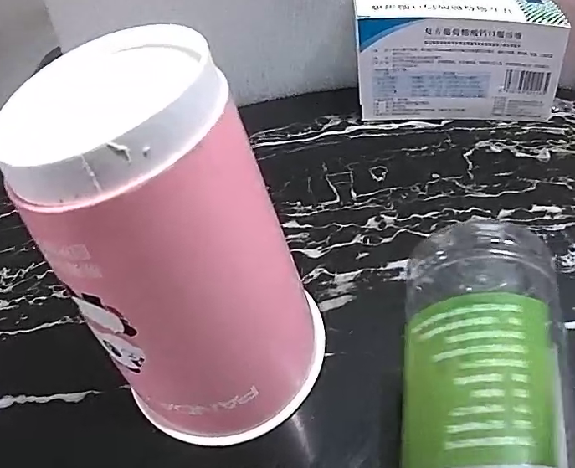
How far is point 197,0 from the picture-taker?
0.921 feet

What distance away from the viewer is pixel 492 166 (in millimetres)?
274

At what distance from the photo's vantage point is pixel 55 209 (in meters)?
0.109

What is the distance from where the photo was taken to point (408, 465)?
13.7 cm

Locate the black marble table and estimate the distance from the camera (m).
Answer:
(428, 207), 0.259 m

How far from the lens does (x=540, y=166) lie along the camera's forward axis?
0.271 metres

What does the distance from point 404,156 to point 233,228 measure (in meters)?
0.175

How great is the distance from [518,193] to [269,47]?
0.565 feet

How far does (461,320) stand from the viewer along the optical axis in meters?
0.151

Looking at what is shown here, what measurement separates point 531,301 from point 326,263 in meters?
0.112

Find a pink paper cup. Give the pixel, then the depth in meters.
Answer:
(161,274), 0.128 meters

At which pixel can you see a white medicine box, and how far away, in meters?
(462, 56), 0.269 meters

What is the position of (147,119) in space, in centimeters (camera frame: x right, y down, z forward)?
(-2.9, -2.5, 10.5)

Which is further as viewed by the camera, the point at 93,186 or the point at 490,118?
the point at 490,118

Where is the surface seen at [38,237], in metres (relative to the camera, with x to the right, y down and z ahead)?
(-0.064, -0.002, 0.122)

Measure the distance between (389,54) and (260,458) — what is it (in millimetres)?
219

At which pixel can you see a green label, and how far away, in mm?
(479, 408), 130 mm

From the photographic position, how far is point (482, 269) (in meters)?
0.161

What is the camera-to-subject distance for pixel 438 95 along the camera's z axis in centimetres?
29.2

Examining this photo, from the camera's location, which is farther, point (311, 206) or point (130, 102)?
point (311, 206)

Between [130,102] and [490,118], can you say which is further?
[490,118]
